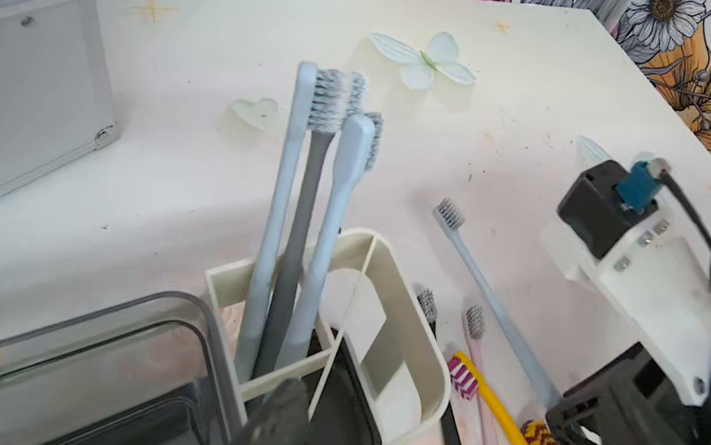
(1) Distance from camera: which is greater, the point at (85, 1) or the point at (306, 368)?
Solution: The point at (85, 1) is the farther one.
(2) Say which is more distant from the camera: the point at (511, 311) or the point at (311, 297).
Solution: Farther: the point at (511, 311)
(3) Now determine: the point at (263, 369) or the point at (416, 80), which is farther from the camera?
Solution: The point at (416, 80) is more distant.
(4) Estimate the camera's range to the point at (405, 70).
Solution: Its depth is about 45.8cm.
